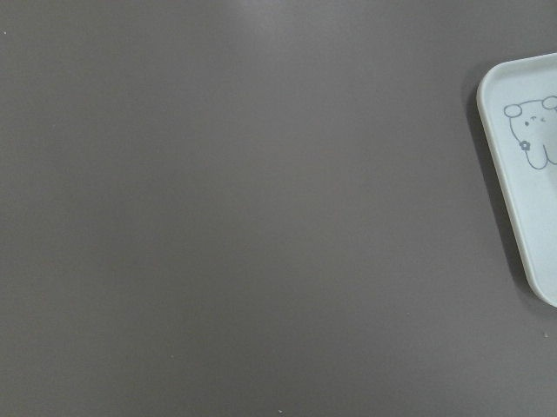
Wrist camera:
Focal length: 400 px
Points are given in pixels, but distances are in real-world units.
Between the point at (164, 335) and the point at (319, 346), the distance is 5 in.
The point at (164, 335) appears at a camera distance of 12 in.
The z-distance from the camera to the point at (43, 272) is 12 in.
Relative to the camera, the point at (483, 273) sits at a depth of 14 in.
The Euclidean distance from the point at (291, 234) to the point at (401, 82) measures 7 in.
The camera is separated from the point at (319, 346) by 13 in.
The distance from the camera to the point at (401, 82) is 14 in.
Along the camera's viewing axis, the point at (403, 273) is 13 in out.
